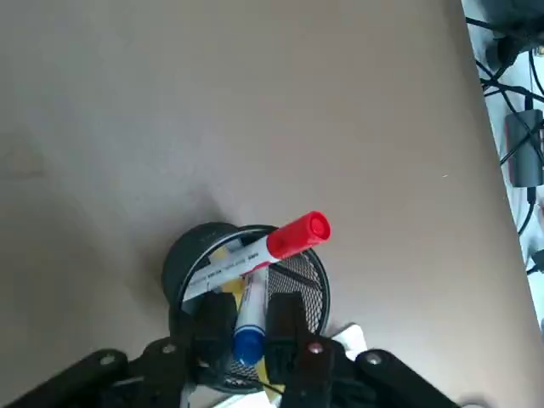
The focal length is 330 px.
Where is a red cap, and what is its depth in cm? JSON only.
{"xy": [307, 231], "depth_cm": 14.0}
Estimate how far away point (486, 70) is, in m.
0.390
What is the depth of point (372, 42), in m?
0.323
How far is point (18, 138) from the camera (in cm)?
21.0
